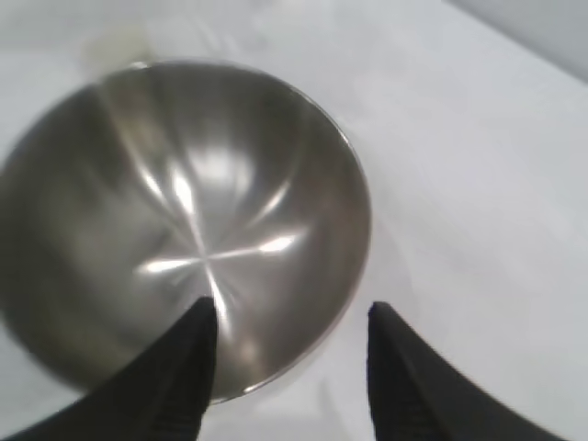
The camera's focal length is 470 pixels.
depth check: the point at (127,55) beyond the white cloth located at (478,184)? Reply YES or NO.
YES

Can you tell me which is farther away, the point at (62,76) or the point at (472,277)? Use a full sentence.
Of the pair the point at (62,76) and the point at (472,277), the one farther out is the point at (62,76).

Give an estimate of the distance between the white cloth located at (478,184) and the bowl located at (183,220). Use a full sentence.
From the white cloth located at (478,184) to the bowl located at (183,220) it is 9.6 in.

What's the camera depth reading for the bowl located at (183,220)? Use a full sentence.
Along the camera's viewing axis, the bowl located at (183,220) is 14.2 in out.

